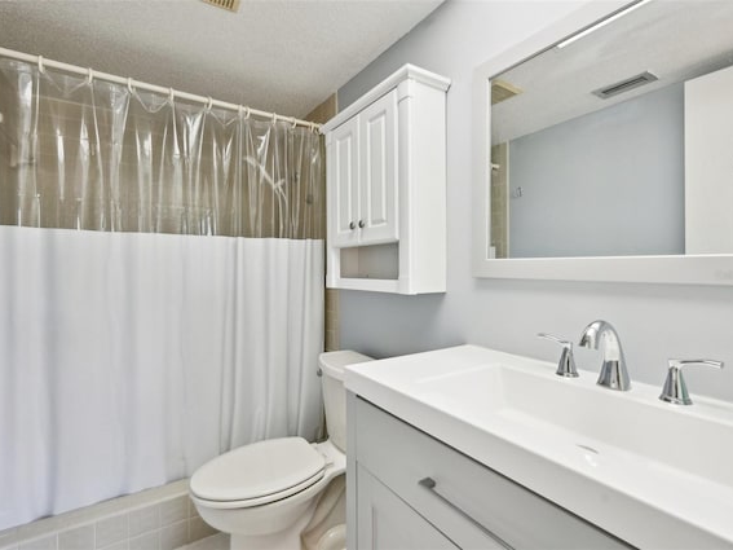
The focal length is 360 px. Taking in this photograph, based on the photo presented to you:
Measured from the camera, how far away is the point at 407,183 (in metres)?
1.22

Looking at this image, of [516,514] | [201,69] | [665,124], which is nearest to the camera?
[516,514]

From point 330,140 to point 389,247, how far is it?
0.59m

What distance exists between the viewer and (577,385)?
0.84 meters

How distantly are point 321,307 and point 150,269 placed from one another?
841 mm

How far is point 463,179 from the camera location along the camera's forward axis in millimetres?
1249

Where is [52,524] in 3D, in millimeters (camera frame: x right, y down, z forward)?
(-1179, 935, 1289)

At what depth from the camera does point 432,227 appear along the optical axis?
1278 mm

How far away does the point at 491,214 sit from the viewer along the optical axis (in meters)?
1.16

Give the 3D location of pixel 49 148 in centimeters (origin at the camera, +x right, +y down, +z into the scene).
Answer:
(-123, -49, 133)

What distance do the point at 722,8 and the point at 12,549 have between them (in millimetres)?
2482

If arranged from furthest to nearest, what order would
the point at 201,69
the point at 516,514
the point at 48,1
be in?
the point at 201,69 > the point at 48,1 > the point at 516,514

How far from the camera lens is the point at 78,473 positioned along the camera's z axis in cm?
138

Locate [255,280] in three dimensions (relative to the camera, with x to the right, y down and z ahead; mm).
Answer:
(-554, 25, 1758)

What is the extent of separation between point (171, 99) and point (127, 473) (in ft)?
5.31

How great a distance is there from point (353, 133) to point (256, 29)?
1.90 feet

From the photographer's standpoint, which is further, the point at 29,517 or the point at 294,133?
the point at 294,133

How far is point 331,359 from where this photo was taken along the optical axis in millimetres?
1618

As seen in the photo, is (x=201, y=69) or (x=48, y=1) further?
(x=201, y=69)

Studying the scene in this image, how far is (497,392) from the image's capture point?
99 cm

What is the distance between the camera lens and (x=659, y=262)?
80 cm

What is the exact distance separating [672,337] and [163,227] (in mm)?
1775
